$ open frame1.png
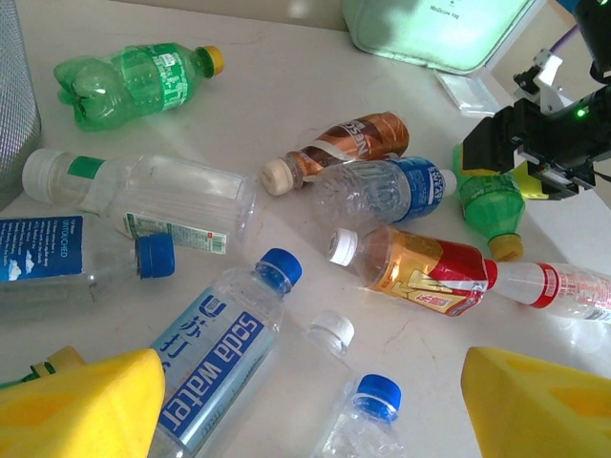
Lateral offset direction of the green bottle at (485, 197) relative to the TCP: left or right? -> right
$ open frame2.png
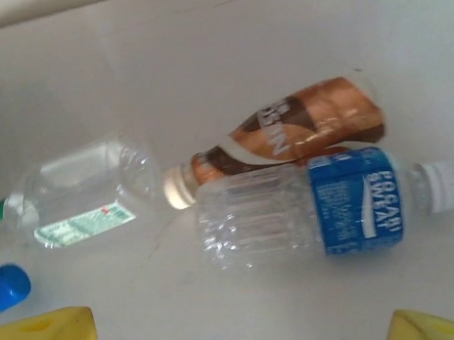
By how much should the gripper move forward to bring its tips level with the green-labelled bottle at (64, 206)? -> roughly 17.3 cm
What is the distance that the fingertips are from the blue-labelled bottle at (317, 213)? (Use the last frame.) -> roughly 13.4 cm
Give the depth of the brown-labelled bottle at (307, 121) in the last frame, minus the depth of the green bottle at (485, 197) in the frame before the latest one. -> -15.2 cm
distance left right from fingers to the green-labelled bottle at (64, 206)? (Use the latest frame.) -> left: 12.8 cm
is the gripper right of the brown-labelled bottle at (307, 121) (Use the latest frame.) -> nope
